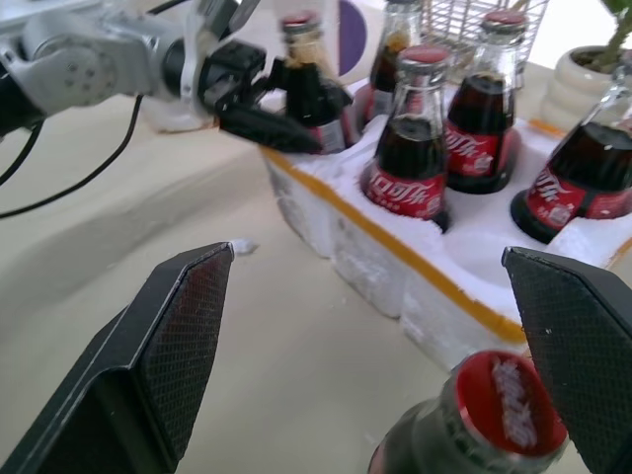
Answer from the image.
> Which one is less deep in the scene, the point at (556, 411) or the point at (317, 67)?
point at (556, 411)
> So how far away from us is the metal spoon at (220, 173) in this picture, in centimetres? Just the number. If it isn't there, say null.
null
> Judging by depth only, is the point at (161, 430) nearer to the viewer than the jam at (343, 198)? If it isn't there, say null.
null
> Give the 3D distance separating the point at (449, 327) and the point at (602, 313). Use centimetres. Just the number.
17.1
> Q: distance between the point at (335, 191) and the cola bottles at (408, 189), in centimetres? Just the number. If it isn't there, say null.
5.0
